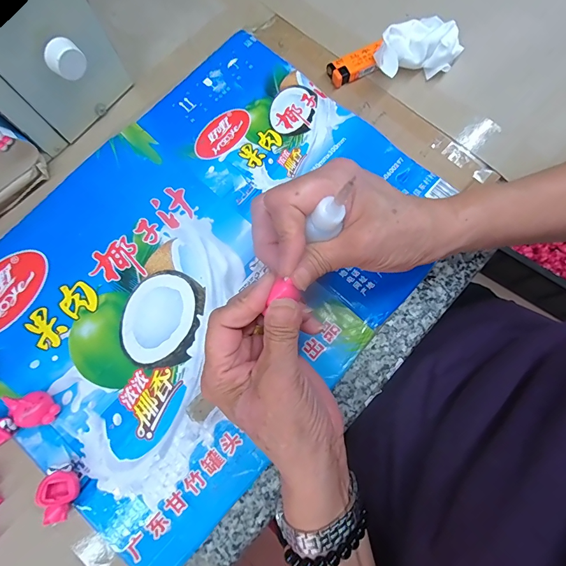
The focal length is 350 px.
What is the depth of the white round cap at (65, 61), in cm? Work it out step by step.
Edge pixels: (48, 42), (82, 76)
Real size ≈ 3.6 cm
Size in the image = √((82 - 48)² + (76 - 42)²) = 48 px
Distance = focal length × real size / size in the image = 350 × 3.6 / 48 = 26.2 cm
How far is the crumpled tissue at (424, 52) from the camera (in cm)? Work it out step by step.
Edge pixels: (376, 50), (463, 50)
Real size ≈ 8.1 cm
Size in the image = 463 - 376 = 87 px
Distance = focal length × real size / size in the image = 350 × 8.1 / 87 = 32.6 cm
